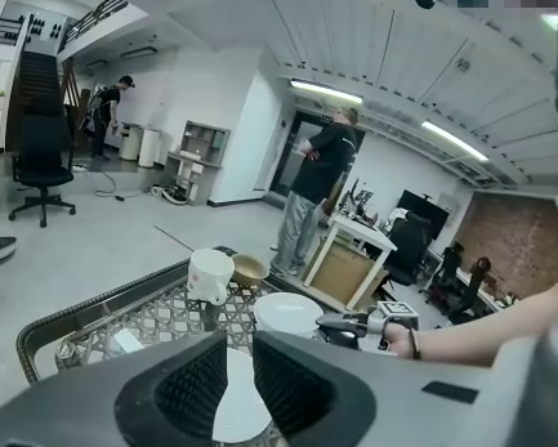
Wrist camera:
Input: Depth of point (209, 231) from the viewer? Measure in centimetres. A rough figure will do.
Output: 227 cm
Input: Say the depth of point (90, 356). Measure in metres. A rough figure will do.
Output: 0.17 m
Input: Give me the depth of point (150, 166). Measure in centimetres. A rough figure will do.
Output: 312 cm
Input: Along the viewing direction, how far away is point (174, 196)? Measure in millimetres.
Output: 2690 mm
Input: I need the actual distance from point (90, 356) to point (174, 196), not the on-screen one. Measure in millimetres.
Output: 2905 mm
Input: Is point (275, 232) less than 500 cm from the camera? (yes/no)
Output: yes
